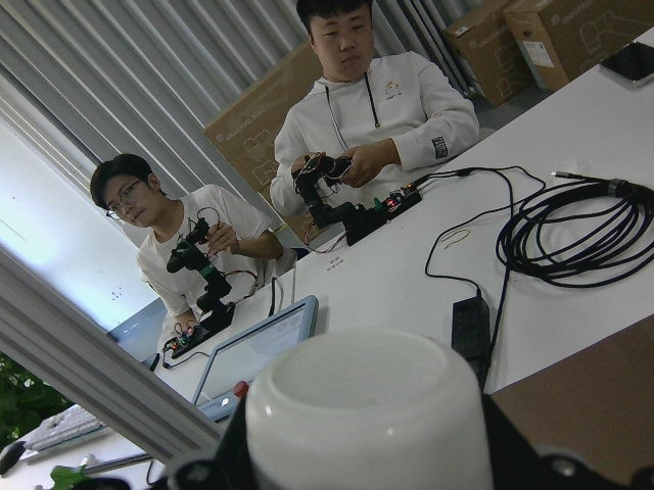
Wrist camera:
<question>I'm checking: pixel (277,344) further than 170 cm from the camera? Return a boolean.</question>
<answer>False</answer>
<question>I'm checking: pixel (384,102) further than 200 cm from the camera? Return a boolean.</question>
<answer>False</answer>
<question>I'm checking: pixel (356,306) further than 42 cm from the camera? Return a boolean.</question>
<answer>True</answer>
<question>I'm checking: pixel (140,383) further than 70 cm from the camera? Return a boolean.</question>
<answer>False</answer>
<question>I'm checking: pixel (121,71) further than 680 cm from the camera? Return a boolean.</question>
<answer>False</answer>
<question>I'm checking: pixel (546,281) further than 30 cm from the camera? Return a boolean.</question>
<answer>True</answer>
